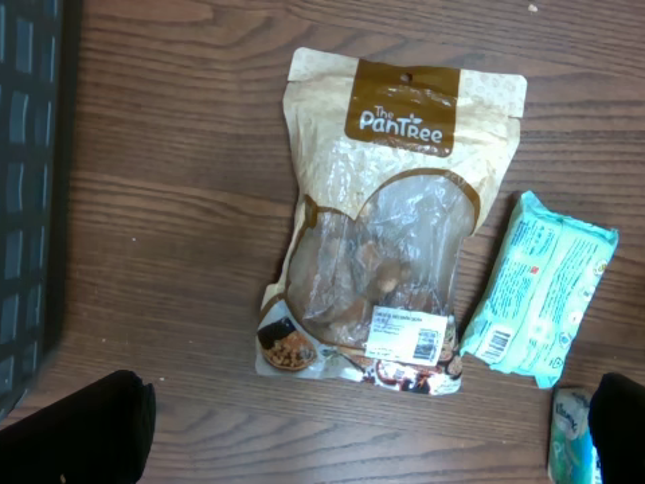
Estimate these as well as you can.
[INFO] lateral move to align with the teal packet seen at (558,249): 5 inches to the right
[INFO] the beige Pantree snack pouch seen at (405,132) left-right relation to gripper: right
[INFO] fingertip plane to the beige Pantree snack pouch: 8 inches
[INFO] Wrist camera up/down from the gripper's centerline toward the beige Pantree snack pouch: up
[INFO] forward gap from the fingertips along the gripper's pointing direction to the teal packet seen at (558,249): 7 inches
